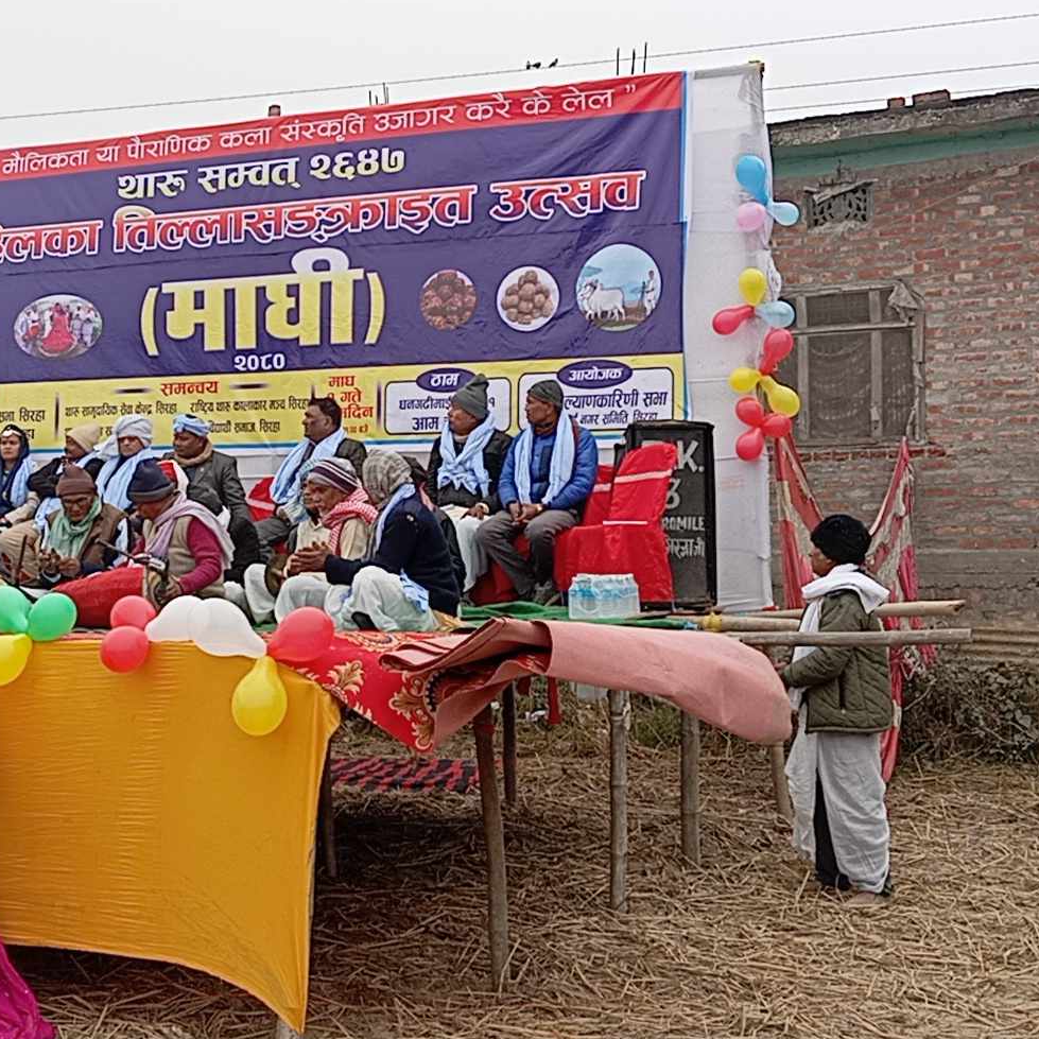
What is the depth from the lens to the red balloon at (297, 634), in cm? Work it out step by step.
Edge pixels: (270, 637), (334, 637)
Physical span parallel to the image plane: about 17.2 cm
Span in the image = 334 - 270 = 64 px
Focal length: about 1510 px
Distance from the camera = focal length * physical span / span in the image = 1510 * 17.2 / 64 = 405.8 cm
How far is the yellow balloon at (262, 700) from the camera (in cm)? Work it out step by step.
Edge pixels: (262, 656), (262, 736)
Physical span parallel to the image plane: about 21.3 cm
Span in the image = 736 - 656 = 80 px
Distance from the camera = focal length * physical span / span in the image = 1510 * 21.3 / 80 = 402.0 cm
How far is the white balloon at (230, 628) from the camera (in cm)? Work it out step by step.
Edge pixels: (195, 642), (265, 642)
Physical span parallel to the image plane: about 19.4 cm
Span in the image = 265 - 195 = 70 px
Distance from the camera = focal length * physical span / span in the image = 1510 * 19.4 / 70 = 418.5 cm
